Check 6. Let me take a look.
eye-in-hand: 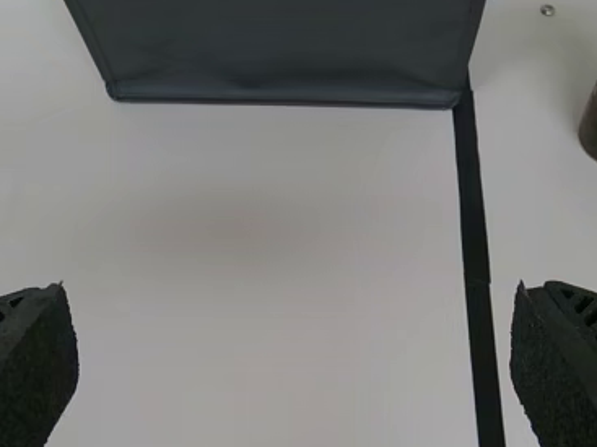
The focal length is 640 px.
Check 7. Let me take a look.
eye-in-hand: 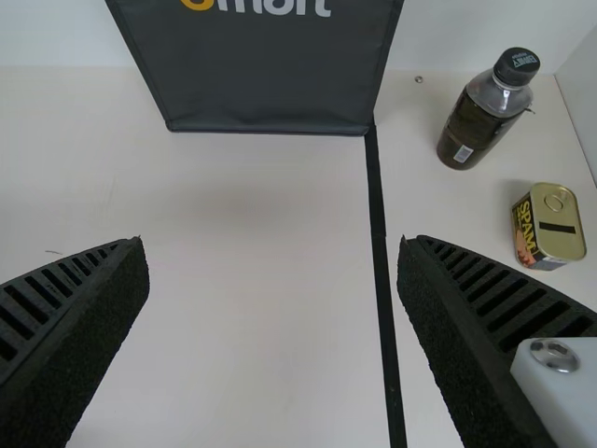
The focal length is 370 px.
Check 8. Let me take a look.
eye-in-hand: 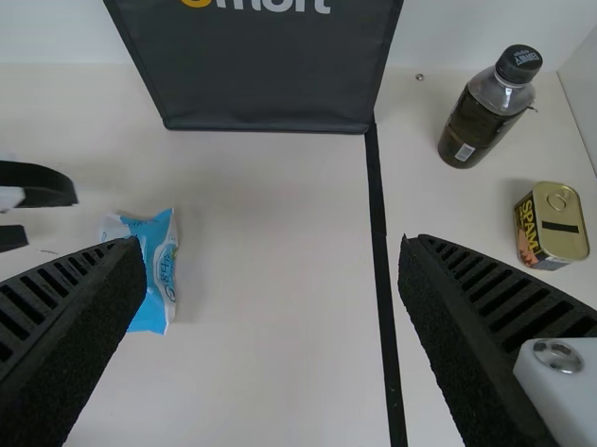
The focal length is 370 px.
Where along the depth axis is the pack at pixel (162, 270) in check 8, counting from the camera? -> approx. 0.424 m
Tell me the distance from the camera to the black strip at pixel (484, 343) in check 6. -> approx. 0.442 m
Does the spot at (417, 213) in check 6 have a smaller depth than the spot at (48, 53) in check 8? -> yes
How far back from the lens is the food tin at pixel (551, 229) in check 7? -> approx. 0.430 m
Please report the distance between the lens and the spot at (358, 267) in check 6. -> approx. 0.474 m
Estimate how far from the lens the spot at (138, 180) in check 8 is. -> approx. 0.503 m
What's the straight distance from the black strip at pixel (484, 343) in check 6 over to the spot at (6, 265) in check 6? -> approx. 0.356 m
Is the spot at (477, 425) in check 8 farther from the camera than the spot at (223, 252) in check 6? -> no
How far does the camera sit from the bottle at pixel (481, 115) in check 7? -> approx. 0.427 m
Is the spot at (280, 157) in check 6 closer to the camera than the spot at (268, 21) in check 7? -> no
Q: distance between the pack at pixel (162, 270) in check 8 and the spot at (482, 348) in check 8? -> approx. 0.404 m
